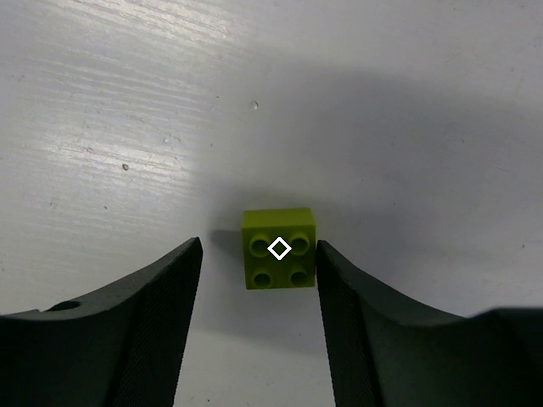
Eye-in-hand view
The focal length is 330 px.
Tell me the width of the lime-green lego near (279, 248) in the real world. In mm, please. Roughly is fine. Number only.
31
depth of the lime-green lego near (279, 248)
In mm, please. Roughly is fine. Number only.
139
